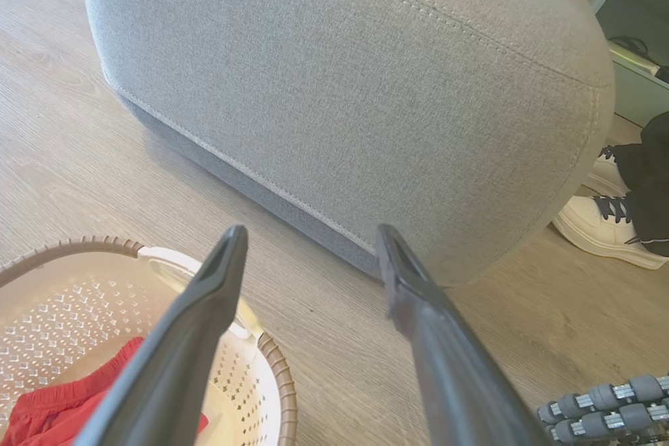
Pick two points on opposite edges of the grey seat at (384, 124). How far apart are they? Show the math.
Real size ≈ 51.7 cm
Edge pixels: (143, 124), (610, 124)
Size in pixels = 610 - 143 = 467 px
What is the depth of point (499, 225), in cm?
28.0
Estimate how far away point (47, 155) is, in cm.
46.9
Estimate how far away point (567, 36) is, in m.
0.236
